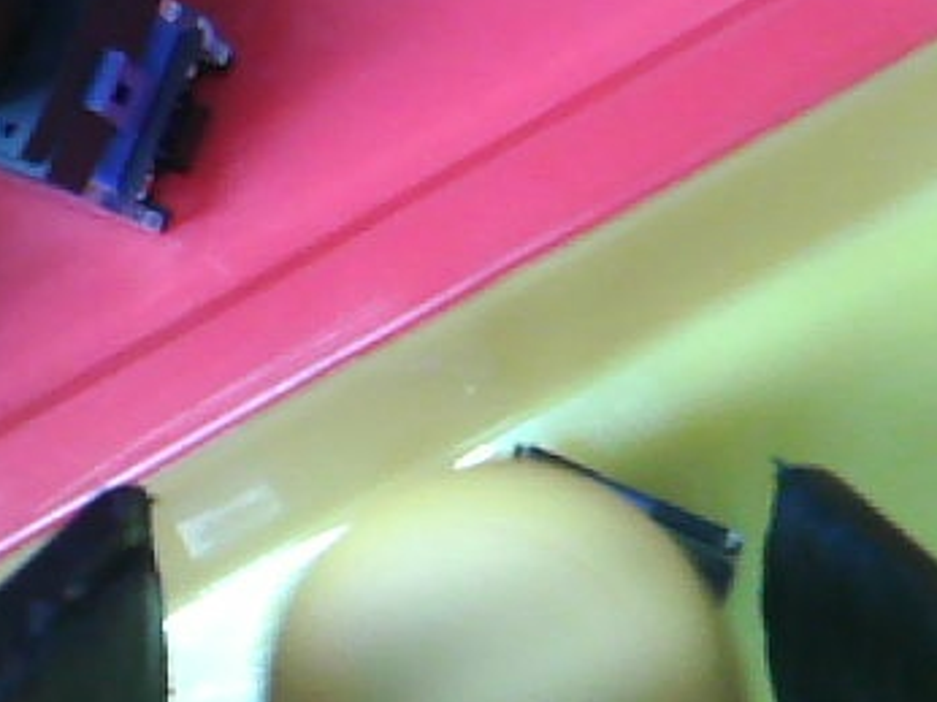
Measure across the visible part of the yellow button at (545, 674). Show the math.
Real size: about 3.7 cm
Opposite edges: (269, 674), (737, 674)
Apparent size = 737 - 269 = 468 px
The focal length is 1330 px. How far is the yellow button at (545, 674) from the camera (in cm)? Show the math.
Depth = focal length * real size / apparent size = 1330 * 3.7 / 468 = 10.5 cm
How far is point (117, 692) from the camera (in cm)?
9.8
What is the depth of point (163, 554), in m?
0.176
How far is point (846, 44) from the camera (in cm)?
15.4
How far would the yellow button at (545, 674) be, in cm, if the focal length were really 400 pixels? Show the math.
Depth = focal length * real size / apparent size = 400 * 3.7 / 468 = 3.2 cm
